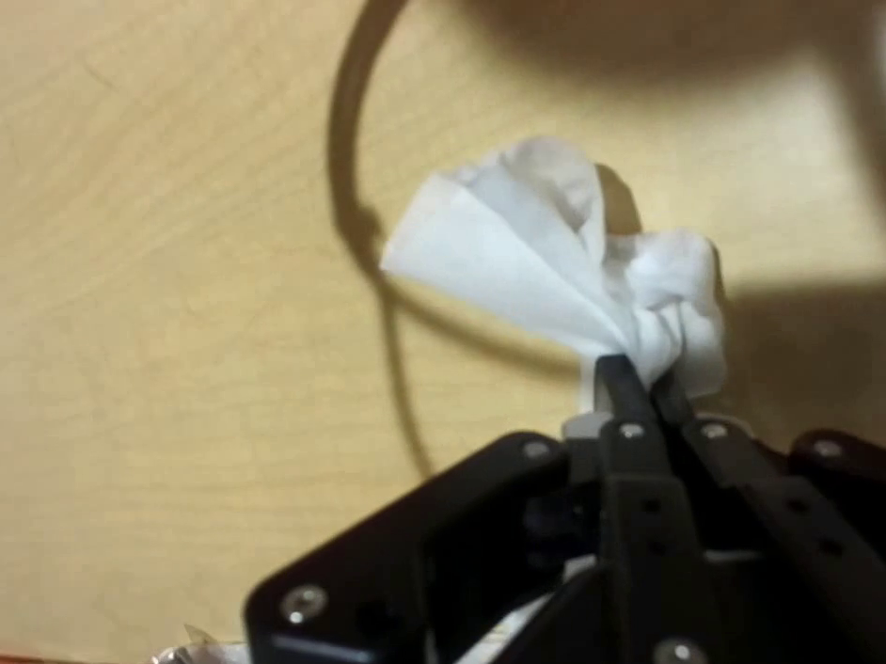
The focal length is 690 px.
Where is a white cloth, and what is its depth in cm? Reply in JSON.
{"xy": [558, 268], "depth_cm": 15.6}
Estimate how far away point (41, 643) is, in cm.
36.5
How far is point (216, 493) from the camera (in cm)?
26.6
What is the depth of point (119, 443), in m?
0.290
